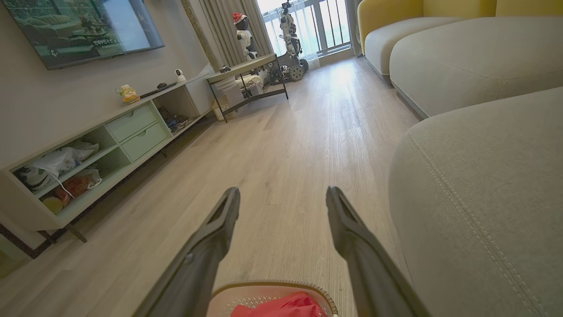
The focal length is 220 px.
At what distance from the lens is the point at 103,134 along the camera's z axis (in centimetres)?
136.8

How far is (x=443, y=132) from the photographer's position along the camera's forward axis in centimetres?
38.3

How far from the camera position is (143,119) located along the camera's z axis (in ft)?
5.246

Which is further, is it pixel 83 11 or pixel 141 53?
pixel 141 53

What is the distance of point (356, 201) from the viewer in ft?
2.580

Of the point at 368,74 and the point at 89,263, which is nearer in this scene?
the point at 89,263

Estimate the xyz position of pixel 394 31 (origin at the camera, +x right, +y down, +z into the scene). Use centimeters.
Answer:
(89.3, -99.0, 168.0)

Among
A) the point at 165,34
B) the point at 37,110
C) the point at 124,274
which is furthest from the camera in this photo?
the point at 165,34

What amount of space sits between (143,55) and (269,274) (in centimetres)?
252.0

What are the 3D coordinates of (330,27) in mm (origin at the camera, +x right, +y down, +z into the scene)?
(791, -2070, 3434)

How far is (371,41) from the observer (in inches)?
80.49

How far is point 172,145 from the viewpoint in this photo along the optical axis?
7.499ft

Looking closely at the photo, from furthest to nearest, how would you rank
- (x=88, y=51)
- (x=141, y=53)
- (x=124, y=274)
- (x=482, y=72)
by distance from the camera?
(x=141, y=53) > (x=88, y=51) > (x=124, y=274) > (x=482, y=72)

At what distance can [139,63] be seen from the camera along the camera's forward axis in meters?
2.145

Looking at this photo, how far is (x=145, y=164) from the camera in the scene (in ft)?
6.616

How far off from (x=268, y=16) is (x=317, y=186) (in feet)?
10.791

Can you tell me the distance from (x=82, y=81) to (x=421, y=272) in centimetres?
232.0

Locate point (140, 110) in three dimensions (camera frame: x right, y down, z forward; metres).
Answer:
(-1.022, -0.345, 1.586)

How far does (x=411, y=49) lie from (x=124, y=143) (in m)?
1.802

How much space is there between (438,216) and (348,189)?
0.575m

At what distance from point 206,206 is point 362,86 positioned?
164.5 cm

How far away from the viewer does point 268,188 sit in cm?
104.1
